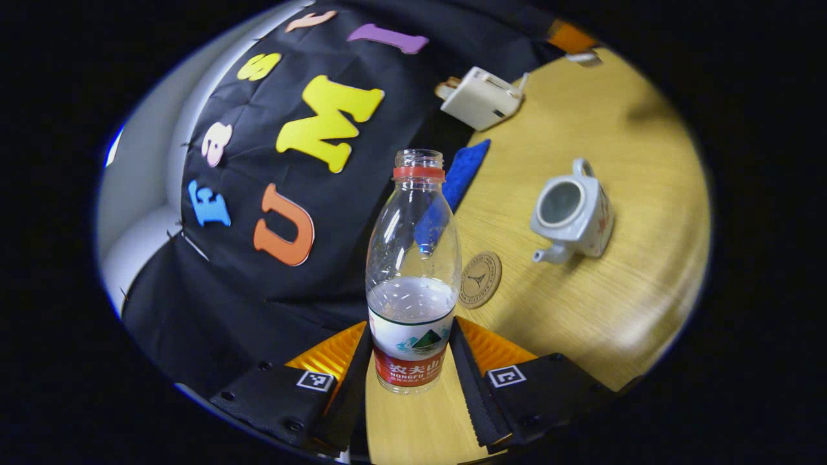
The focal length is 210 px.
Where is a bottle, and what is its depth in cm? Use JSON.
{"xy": [413, 271], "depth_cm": 10.1}
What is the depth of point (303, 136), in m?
0.552
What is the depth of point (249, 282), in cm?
69.0
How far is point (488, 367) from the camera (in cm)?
7.5
